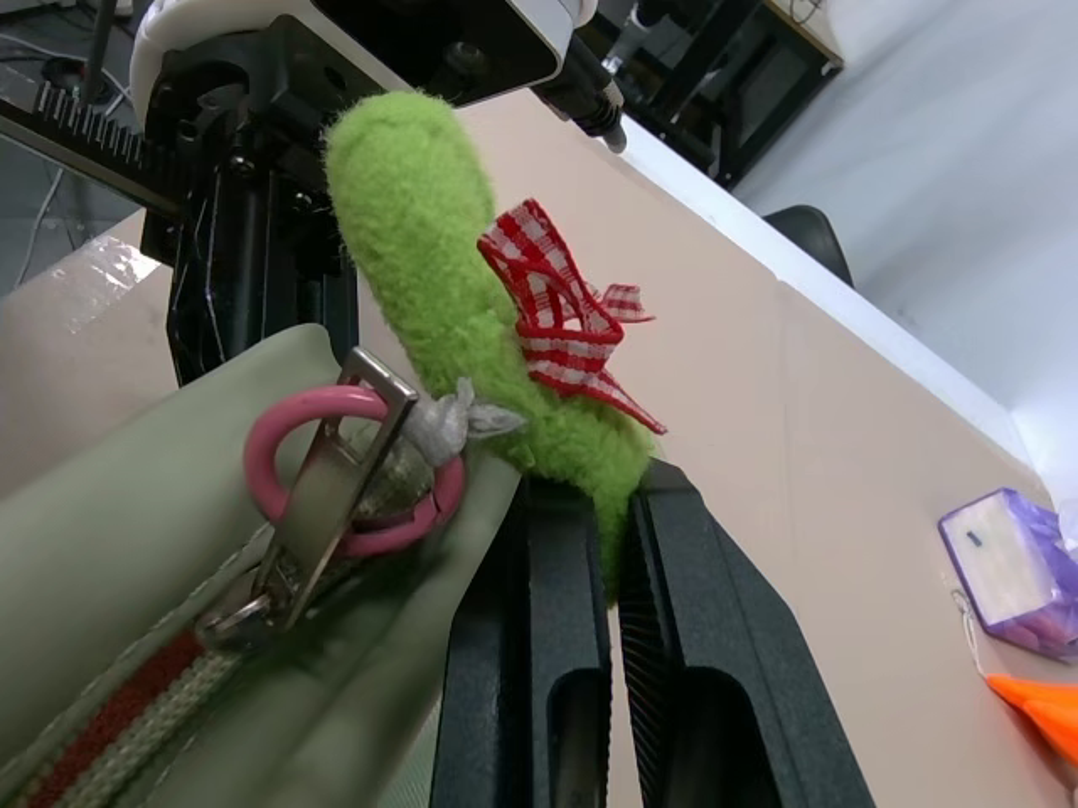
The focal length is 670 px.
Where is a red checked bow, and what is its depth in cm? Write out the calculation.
Location: (566, 320)
Edge pixels: (532, 200), (617, 409)
Size in the image = √((617 − 532)² + (409 − 200)²) = 226 px
Real size ≈ 2.6 cm
Depth = focal length × real size ÷ size in the image = 670 × 2.6 ÷ 226 = 7.7 cm
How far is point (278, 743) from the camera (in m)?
0.081
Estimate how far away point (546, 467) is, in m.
0.079
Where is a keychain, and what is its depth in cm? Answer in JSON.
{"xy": [442, 285], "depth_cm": 7.5}
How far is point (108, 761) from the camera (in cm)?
7.4
